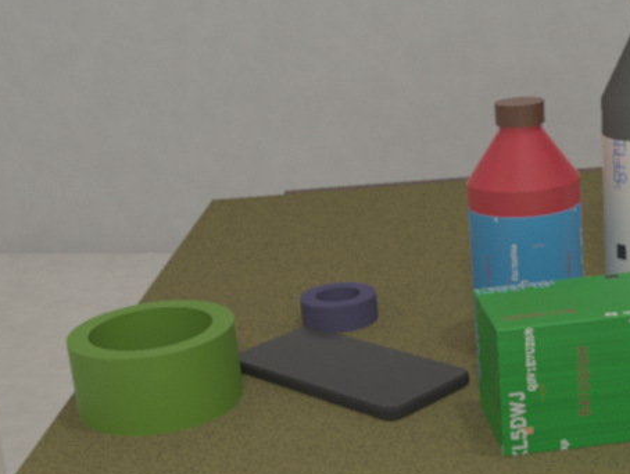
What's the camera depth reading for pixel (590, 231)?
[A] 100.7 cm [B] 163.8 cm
A
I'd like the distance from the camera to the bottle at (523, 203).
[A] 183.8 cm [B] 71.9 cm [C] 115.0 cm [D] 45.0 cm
B
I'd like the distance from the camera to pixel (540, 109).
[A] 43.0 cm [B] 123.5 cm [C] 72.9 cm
C
